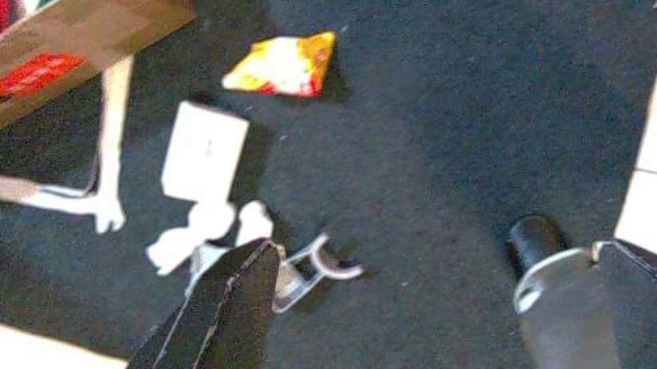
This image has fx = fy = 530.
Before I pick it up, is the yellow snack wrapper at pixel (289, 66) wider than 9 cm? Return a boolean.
false
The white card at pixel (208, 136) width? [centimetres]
7.9 cm
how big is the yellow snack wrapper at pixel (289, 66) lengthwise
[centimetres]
10.0 cm
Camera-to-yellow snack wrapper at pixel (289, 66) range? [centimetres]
58.7 cm
